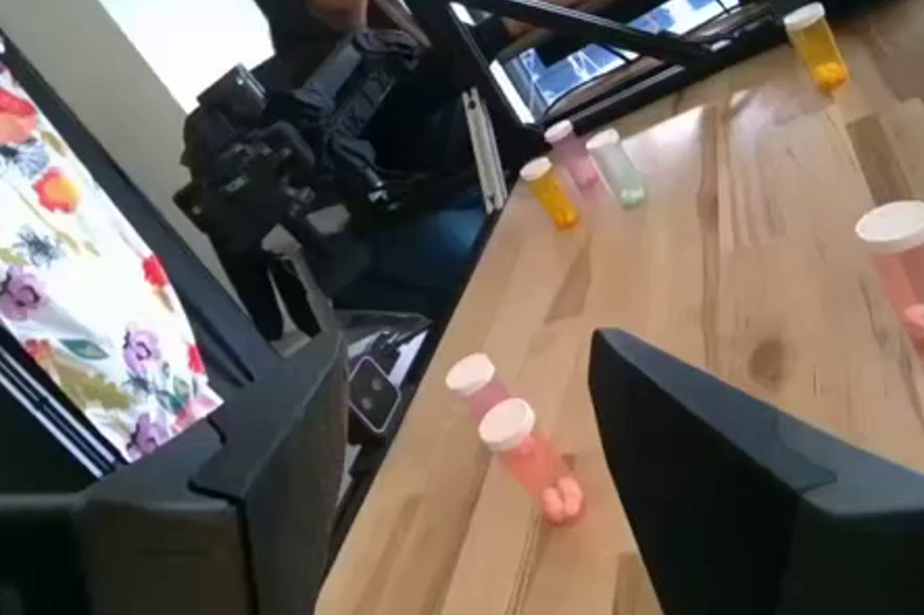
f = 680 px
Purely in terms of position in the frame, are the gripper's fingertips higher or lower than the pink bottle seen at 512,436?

The gripper's fingertips are higher in the frame.

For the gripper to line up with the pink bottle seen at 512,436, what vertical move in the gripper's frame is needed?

13.6 cm down in the wrist view.

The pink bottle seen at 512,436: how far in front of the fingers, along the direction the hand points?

16.1 cm more.

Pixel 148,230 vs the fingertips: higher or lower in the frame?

In the frame, pixel 148,230 appears higher than the fingertips.

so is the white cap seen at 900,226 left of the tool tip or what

No.

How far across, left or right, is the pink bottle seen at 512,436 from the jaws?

It comes to 3.2 cm right.

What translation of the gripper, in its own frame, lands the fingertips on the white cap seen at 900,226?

It's 17.9 cm right, 3.2 cm down and 15.5 cm forward in the gripper's frame.

